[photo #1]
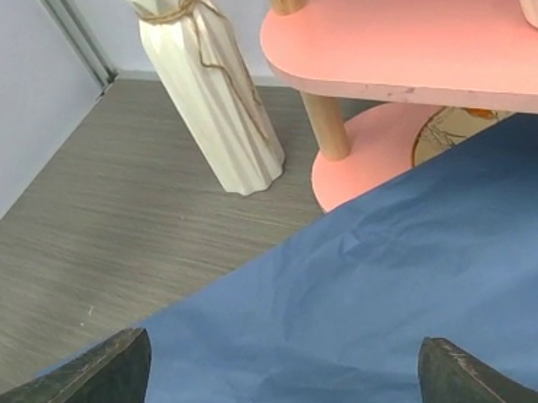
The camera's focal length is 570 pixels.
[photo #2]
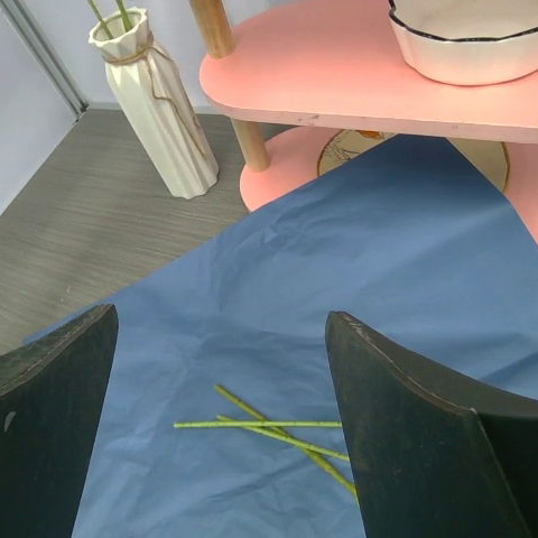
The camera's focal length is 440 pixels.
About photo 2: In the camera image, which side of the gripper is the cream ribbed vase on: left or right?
Left.

